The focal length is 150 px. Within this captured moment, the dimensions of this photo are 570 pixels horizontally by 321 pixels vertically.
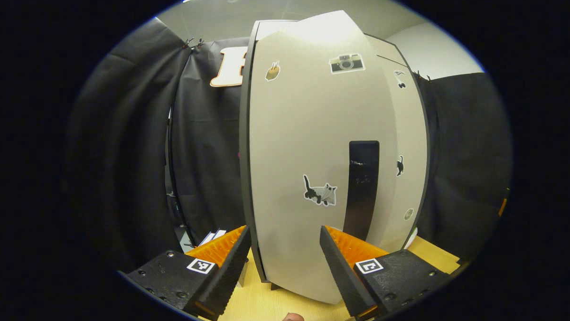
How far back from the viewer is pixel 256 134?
0.282 meters

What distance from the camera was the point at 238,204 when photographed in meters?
0.672

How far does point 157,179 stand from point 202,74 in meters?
0.618

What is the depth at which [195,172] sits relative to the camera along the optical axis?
0.618 m

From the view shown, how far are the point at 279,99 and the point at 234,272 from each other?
278 mm

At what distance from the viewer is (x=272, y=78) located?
10.17 inches

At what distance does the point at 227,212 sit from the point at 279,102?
0.643m

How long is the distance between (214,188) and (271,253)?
1.540 ft

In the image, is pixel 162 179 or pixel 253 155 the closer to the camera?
pixel 253 155

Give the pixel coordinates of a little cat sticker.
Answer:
(320, 191)

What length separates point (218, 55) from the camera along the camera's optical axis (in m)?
0.559

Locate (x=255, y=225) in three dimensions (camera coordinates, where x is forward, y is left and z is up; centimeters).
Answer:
(30.9, 6.8, -16.7)

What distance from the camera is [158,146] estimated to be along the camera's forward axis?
493 millimetres

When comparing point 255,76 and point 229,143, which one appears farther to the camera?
point 229,143

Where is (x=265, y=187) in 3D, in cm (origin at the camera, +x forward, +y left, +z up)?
(28.4, 3.8, -5.9)

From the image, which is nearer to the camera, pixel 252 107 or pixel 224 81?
pixel 252 107

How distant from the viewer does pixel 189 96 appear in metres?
0.573

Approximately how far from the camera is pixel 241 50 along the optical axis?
564mm
